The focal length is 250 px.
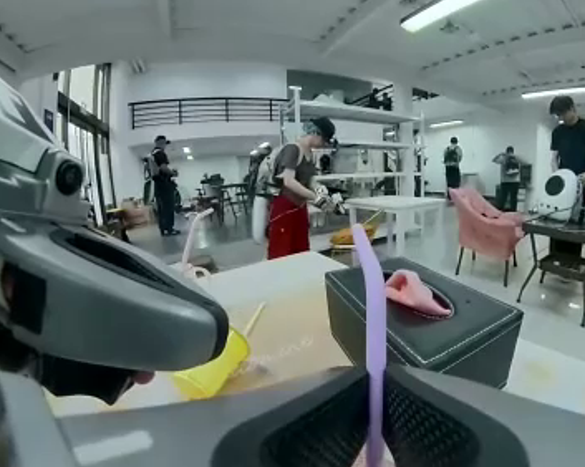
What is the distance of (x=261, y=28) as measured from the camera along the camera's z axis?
9.314 feet

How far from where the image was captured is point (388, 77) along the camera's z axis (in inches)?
140.91

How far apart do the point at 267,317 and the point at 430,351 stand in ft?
1.027

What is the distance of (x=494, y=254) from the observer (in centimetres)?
173.3

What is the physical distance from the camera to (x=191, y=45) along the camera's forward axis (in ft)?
9.438

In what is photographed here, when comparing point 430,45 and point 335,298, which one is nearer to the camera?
point 335,298

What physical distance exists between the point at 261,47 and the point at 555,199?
3789 mm

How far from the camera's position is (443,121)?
178.29 inches

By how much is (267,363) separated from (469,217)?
2.248 metres

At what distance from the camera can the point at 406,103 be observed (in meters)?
3.740

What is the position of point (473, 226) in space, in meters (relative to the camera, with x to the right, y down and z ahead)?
(1.582, -0.089, 1.850)

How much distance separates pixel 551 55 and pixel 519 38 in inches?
31.96

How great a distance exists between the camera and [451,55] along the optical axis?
2.967m

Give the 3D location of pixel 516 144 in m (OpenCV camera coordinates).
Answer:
(4.482, -2.019, 3.743)

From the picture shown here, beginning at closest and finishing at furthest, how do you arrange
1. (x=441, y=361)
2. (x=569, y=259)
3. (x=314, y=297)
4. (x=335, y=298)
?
(x=441, y=361) → (x=335, y=298) → (x=314, y=297) → (x=569, y=259)

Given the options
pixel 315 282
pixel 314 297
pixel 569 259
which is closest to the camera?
pixel 314 297

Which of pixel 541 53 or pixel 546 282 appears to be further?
pixel 541 53

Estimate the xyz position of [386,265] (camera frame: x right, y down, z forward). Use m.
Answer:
(0.124, 0.043, 0.319)

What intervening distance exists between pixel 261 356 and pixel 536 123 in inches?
252.41

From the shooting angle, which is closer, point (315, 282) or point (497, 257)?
point (315, 282)

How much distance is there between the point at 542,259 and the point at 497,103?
4547 millimetres

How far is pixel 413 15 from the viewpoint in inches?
70.32

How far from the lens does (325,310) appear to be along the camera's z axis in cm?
41.2
